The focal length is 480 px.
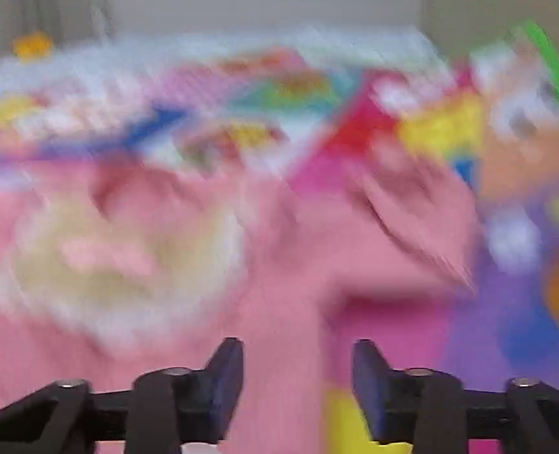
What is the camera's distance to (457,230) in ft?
1.110

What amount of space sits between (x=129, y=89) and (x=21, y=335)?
0.627 meters

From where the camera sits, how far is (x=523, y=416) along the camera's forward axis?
0.236ft

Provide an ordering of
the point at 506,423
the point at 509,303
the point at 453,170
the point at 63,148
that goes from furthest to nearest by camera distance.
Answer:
the point at 63,148 > the point at 453,170 > the point at 509,303 > the point at 506,423

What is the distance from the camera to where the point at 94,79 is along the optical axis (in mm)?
902

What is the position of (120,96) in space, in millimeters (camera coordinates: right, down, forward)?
(-267, -220, 762)

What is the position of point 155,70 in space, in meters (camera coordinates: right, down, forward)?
(-0.240, -0.302, 0.884)

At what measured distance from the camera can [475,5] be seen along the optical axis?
2.154 ft

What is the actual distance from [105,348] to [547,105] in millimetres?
378

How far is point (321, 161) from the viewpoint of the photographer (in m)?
0.485

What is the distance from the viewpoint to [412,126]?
51.7cm

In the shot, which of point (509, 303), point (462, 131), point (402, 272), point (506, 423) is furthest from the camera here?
point (462, 131)

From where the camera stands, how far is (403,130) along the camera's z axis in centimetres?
51.8

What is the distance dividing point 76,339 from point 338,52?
0.767 metres

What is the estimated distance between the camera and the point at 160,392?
8.8 cm

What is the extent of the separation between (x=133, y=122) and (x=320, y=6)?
1.636 metres

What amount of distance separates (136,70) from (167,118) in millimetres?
349

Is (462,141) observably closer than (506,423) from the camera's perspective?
No

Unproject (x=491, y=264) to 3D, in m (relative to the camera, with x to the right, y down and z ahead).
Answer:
(0.141, 0.024, 0.300)

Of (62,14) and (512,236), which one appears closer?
(512,236)

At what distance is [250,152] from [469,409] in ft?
1.503

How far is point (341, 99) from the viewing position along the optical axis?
2.100 ft
